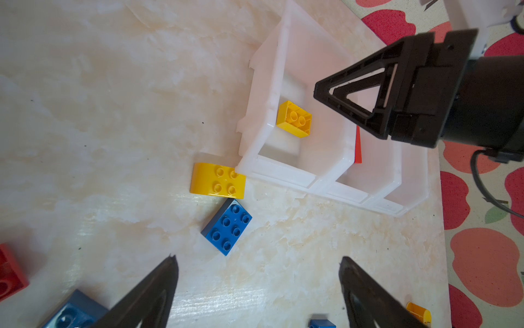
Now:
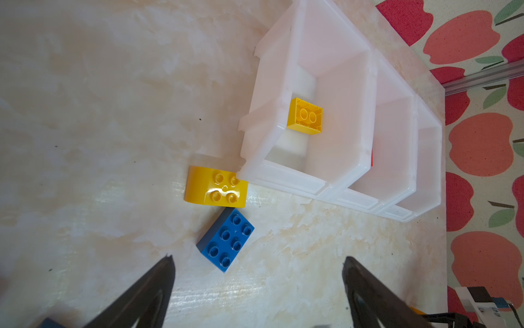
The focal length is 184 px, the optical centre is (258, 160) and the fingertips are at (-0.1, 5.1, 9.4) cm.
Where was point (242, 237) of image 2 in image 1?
[241, 224]
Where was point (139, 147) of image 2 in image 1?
[152, 146]
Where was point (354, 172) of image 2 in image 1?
[339, 165]
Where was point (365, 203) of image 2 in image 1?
[355, 197]
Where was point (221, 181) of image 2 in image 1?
[221, 175]
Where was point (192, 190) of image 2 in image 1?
[197, 183]
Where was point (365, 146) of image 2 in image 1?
[348, 142]
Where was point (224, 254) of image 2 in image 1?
[225, 239]
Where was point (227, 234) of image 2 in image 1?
[227, 221]
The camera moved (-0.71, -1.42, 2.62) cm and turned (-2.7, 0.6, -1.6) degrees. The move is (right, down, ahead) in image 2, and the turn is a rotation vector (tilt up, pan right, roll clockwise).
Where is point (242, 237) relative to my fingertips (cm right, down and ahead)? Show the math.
Match in image 1: (241, 224)
Lens distortion: small
Without the rotation = (241, 224) rotated by (2.7, -0.6, 1.6) degrees = (238, 214)
Disparity in y = 214 - 237 = -23 px
Pixels from centre = 214 - 160 = 54 px
Depth = (focal length * move down - pixels from centre * move ahead) / disparity = (184 * (-1.42) - 54 * 2.62) / (-23) = (-261.28 - 141.48) / (-23) = -402.76 / (-23) = 17.5 cm
Right of the camera ≈ -1.6 cm
Down from the camera ≈ 6.8 cm
Offset = (right, down, depth) - fingertips = (-1.6, 6.8, 17.5) - (-0.1, 5.1, 9.4) = (-1.5, 1.7, 8.1) cm
Would the fingertips close on that exact spot? no
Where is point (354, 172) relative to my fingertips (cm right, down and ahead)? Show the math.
Match in image 1: (339, 165)
Lens distortion: small
Without the rotation = (339, 165) rotated by (2.7, -0.6, 1.6) degrees = (337, 159)
Disparity in x = 337 - 354 = -17 px
Pixels from centre = 337 - 258 = 79 px
Depth = (focal length * move right - pixels from centre * move ahead) / disparity = (184 * (-0.71) - 79 * 2.62) / (-17) = (-130.64 - 206.98) / (-17) = -337.62 / (-17) = 19.9 cm
Right of the camera = (x - centre x) * depth / focal length = (354 - 258) * 19.9 / 184 = 10.4 cm
Down from the camera = (y - centre y) * depth / focal length = (172 - 160) * 19.9 / 184 = 1.3 cm
Offset = (right, down, depth) - fingertips = (10.4, 1.3, 19.9) - (-0.1, 5.1, 9.4) = (10.5, -3.8, 10.5) cm
Would the fingertips close on that exact spot? no
